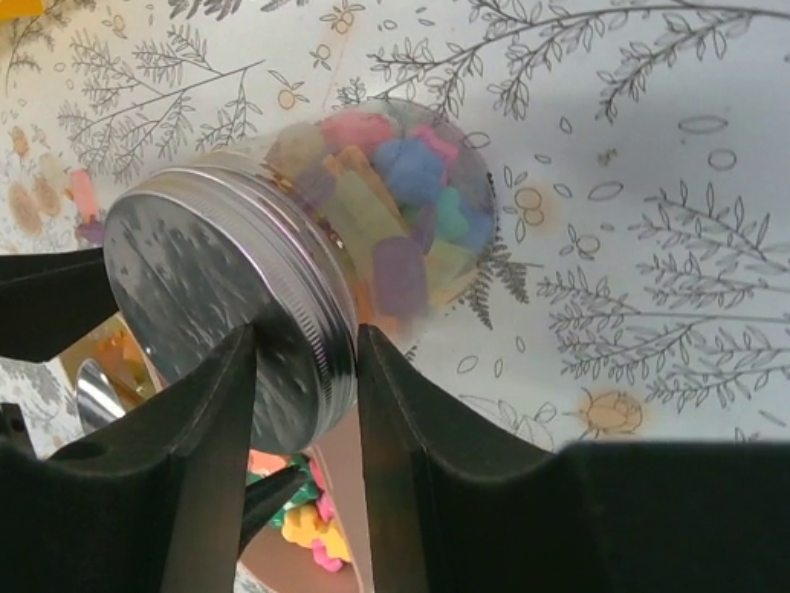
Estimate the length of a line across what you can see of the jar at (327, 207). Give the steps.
Physical size ≈ 12.5 cm
Endpoints: (164, 377), (423, 107)
Apparent size = √((423 - 164)² + (377 - 107)²) = 374 px
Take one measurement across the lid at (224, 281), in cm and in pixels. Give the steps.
Physical size ≈ 7.6 cm
Endpoints: (154, 176), (324, 431)
Apparent size = √((324 - 154)² + (431 - 176)²) = 306 px
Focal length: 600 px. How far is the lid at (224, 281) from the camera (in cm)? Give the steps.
Depth = focal length · physical size / apparent size = 600 · 7.6 / 306 = 14.9 cm
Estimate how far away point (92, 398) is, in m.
0.35
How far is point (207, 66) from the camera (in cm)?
26.8
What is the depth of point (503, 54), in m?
0.19
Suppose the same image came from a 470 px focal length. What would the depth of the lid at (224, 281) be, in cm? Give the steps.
Depth = focal length · physical size / apparent size = 470 · 7.6 / 306 = 11.7 cm
